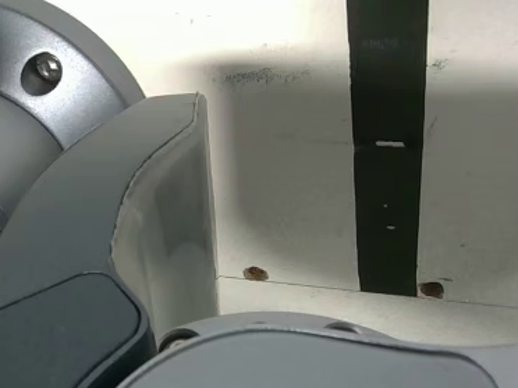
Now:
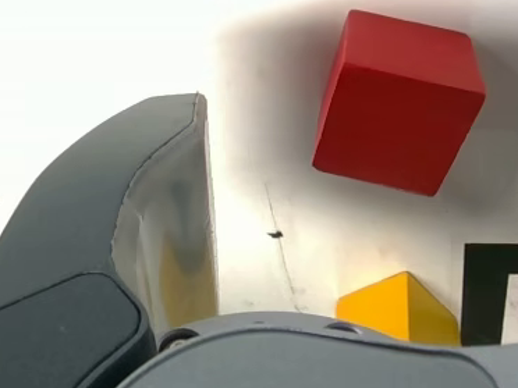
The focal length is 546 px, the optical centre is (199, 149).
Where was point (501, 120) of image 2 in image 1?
out of view
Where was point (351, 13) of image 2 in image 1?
out of view
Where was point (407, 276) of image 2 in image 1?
out of view
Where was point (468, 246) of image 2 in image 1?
out of view
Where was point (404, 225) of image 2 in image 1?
out of view
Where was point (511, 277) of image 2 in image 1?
out of view
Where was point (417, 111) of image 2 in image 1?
out of view
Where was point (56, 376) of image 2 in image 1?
on the gripper
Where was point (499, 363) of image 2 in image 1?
on the gripper
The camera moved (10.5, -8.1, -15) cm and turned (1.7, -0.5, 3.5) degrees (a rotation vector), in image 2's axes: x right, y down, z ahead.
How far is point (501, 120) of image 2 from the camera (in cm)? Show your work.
Same point in image 1: out of view, so can't triangulate
Depth by eye: about 19.3 cm
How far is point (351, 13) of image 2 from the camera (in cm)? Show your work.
Same point in image 1: out of view, so can't triangulate
Depth by eye: about 18.1 cm
